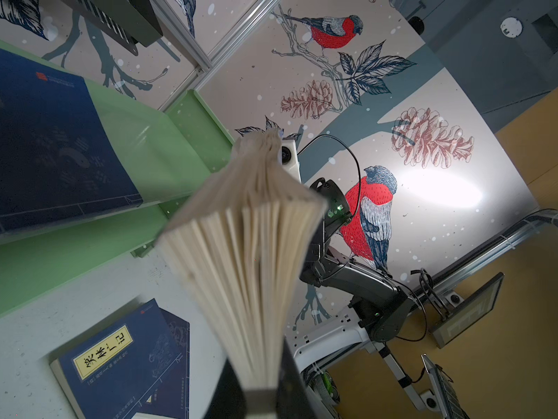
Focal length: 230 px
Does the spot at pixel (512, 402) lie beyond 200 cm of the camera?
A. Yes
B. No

B

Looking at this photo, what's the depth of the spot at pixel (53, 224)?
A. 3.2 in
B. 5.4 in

B

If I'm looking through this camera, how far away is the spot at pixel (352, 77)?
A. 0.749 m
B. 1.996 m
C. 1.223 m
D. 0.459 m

A

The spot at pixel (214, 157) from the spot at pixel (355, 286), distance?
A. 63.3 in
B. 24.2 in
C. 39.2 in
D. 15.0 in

D

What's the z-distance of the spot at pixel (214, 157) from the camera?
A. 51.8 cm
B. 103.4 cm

A

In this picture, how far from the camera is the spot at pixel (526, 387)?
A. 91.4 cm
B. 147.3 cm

A

